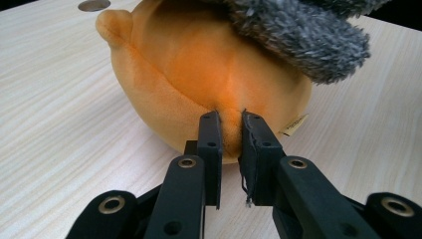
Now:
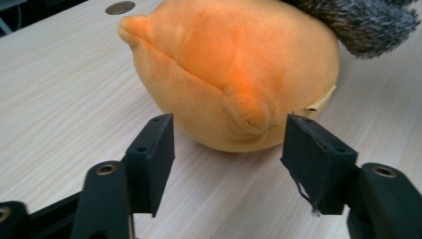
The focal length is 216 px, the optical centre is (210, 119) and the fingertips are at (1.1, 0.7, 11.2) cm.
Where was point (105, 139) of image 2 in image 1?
[73, 140]
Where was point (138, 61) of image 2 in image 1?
[119, 64]
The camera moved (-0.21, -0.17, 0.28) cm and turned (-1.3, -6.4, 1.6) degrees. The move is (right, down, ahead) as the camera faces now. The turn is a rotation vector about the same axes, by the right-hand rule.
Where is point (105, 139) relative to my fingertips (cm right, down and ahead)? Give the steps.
Match in image 1: (73, 140)
Lens distortion: small
Without the rotation = (73, 140) rotated by (1.3, 6.4, -1.6) degrees = (105, 137)
Parallax in y = 137 - 139 = -2 px, too small to triangulate
Estimated depth ~ 18.7 cm
Right of the camera = (x - centre x) * depth / focal length = (105 - 210) * 18.7 / 216 = -9.1 cm
Down from the camera = (y - centre y) * depth / focal length = (139 - 119) * 18.7 / 216 = 1.7 cm
From the fingertips = (right, down, depth) - fingertips = (-9.1, 1.7, 18.7) - (1.1, 0.7, 11.2) = (-10.2, 1.0, 7.5) cm
Between the fingers? no
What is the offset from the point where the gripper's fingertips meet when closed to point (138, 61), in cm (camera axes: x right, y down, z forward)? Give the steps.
Match in image 1: (119, 64)
Lens distortion: small
Without the rotation = (119, 64) rotated by (1.3, 6.4, -1.6) degrees = (144, 63)
Parallax in x = 144 - 138 = 6 px, too small to triangulate
Estimated depth ~ 12.3 cm
Right of the camera = (x - centre x) * depth / focal length = (138 - 210) * 12.3 / 216 = -4.1 cm
Down from the camera = (y - centre y) * depth / focal length = (61 - 119) * 12.3 / 216 = -3.3 cm
From the fingertips = (right, down, depth) - fingertips = (-4.1, -3.3, 12.3) - (1.1, 0.7, 11.2) = (-5.2, -4.0, 1.1) cm
Between the fingers? no
